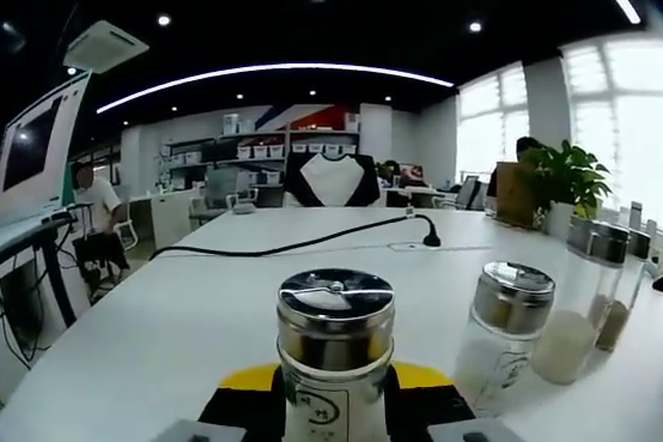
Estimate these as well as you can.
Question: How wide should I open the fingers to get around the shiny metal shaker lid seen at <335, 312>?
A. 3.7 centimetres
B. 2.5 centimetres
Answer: A

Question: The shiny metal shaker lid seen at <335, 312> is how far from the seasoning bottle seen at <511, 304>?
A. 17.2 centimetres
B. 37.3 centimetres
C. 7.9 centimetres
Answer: C

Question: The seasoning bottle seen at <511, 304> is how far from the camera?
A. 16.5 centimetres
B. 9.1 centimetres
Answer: B

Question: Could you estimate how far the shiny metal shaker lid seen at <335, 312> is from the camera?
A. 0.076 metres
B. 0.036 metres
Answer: A

